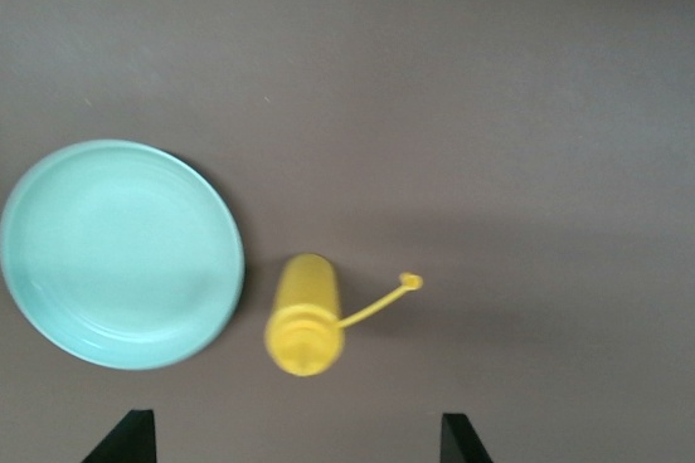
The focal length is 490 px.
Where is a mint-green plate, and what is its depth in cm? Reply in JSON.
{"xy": [121, 249], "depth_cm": 42.6}
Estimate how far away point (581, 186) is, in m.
0.441
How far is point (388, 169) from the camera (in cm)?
42.9
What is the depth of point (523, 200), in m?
0.441
